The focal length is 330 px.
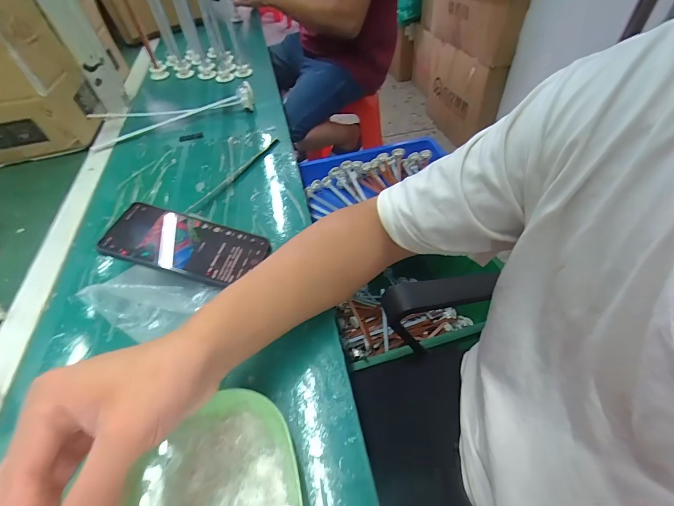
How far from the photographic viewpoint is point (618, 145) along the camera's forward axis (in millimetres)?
205

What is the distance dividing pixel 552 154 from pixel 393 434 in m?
0.531

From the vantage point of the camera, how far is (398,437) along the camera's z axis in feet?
1.918

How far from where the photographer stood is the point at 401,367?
0.664m

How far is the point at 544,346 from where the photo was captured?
0.294 meters

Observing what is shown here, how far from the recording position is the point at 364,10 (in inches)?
43.76

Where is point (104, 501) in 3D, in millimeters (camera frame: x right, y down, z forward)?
(-112, 120, 160)

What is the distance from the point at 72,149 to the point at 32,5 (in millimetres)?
223

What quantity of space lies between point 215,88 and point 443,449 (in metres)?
0.867

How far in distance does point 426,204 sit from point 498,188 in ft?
0.198

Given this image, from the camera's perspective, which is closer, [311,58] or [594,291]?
[594,291]

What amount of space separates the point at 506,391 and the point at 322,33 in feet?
3.801

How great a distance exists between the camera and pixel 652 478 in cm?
21.0

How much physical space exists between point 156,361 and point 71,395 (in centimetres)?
4.0

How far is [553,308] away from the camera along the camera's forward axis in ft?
0.903

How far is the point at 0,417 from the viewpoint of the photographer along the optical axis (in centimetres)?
28.8

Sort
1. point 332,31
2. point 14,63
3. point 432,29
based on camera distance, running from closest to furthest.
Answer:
point 14,63, point 332,31, point 432,29

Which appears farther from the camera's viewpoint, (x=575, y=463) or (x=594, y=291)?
(x=575, y=463)

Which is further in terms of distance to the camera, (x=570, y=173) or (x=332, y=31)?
(x=332, y=31)

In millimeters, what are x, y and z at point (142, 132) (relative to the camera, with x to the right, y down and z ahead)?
(-355, -220, 604)

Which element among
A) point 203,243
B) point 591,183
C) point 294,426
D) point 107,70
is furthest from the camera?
point 107,70

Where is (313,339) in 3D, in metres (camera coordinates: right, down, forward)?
(-0.022, 0.082, 0.313)

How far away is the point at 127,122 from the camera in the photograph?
2.107ft
